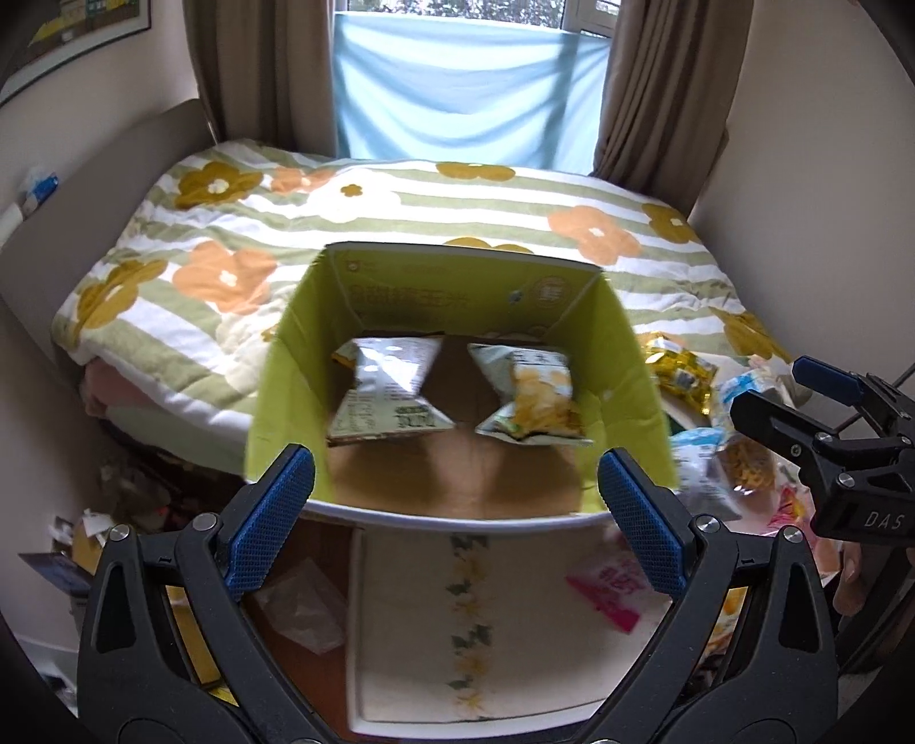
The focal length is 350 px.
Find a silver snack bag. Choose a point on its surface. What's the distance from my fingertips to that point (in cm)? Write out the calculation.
Where the fingertips would meet: pixel (456, 443), depth ≈ 13.1 cm
Silver snack bag: pixel (388, 390), depth ≈ 29.5 cm
Forward = object depth - fingertip depth = 29.5 - 13.1 = 16.4 cm
Right of the fingertips ≈ -5.8 cm
Down from the fingertips ≈ -0.2 cm
Total distance = sqrt(forward^2 + right^2 + down^2) = sqrt(16.4^2 + (-5.8)^2 + (-0.2)^2) = 17.4 cm
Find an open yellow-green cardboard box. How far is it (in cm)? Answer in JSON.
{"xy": [633, 365], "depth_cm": 30.1}
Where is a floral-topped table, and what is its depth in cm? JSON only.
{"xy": [458, 629], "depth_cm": 24.4}
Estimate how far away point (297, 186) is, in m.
0.994
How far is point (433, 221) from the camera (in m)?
0.925
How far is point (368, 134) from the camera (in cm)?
119.4
